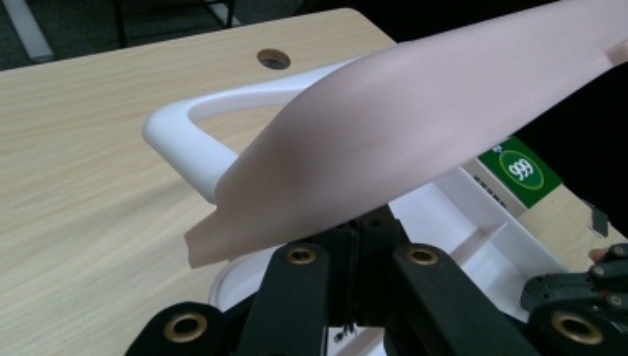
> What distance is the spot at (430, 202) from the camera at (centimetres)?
29.2 cm
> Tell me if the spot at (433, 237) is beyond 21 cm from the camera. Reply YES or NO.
YES
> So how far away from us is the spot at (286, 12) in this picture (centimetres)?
184.0 cm
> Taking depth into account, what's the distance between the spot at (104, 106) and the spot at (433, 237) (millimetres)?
366 mm
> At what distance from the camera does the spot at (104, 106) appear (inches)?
15.5 in
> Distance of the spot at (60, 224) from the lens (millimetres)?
305 mm
